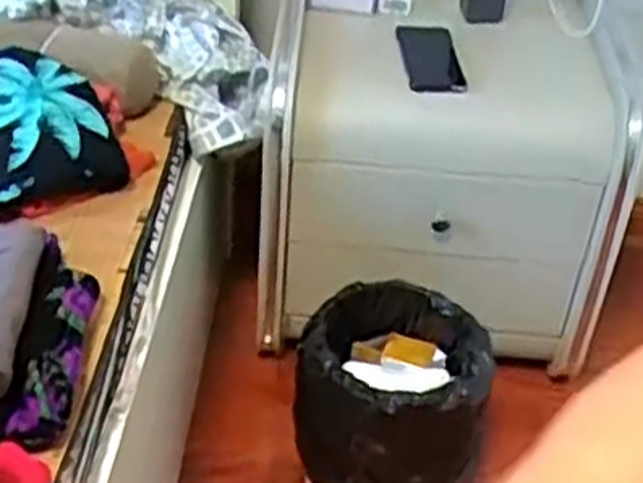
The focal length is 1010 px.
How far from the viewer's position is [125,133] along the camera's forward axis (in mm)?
1291

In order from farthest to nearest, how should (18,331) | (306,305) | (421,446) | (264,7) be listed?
1. (264,7)
2. (306,305)
3. (421,446)
4. (18,331)

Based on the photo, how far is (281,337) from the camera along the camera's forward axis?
1.60m

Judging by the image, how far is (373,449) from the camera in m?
1.19

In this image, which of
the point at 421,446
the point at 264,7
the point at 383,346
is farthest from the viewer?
the point at 264,7

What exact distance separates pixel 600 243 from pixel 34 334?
37.24 inches

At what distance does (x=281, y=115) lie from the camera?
1380 mm

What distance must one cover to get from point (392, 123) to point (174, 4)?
0.37 meters

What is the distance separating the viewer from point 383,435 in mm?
1171

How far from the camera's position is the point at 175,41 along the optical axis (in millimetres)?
1454

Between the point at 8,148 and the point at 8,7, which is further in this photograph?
the point at 8,7

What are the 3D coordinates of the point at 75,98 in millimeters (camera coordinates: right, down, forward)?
(-287, -167, 1179)

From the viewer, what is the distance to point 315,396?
1234mm

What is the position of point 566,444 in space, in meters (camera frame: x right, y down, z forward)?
(0.084, 0.070, 0.350)

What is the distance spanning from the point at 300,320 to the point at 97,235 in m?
0.49

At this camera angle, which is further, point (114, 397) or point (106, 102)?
point (106, 102)

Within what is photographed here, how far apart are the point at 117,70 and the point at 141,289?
425 mm

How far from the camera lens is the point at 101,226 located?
3.804 feet

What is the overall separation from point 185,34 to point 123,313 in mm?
575

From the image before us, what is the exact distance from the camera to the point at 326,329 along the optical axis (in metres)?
1.25

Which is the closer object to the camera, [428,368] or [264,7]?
[428,368]

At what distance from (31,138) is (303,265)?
0.56 metres

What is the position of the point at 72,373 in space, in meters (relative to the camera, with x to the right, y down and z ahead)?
(-0.222, 0.117, 0.896)
